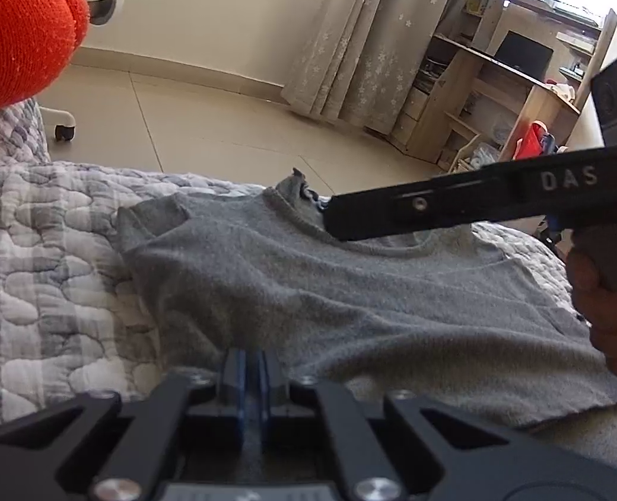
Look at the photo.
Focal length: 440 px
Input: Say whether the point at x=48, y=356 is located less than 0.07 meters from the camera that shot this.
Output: No
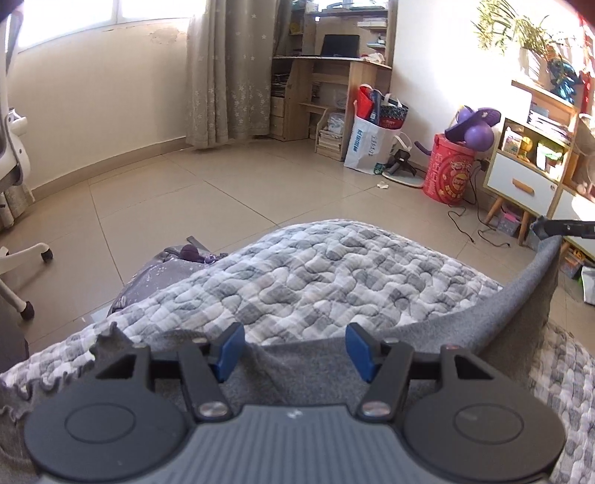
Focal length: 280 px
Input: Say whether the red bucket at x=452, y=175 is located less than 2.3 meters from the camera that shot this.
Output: Yes
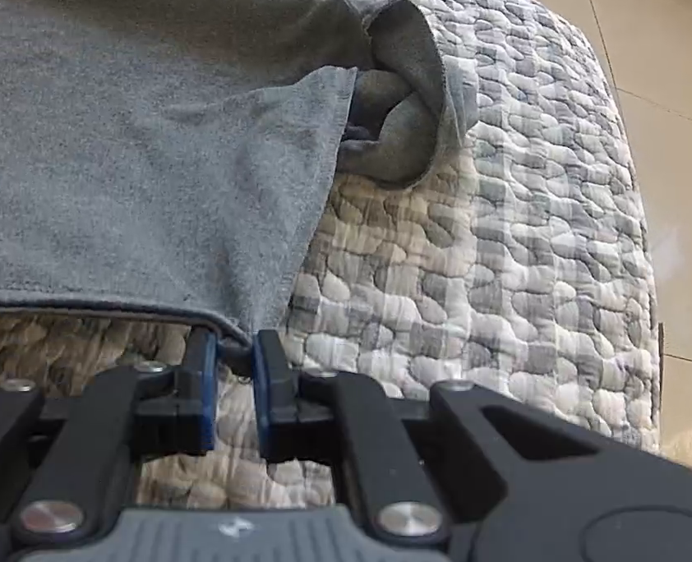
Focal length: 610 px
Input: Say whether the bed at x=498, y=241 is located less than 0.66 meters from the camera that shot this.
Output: Yes
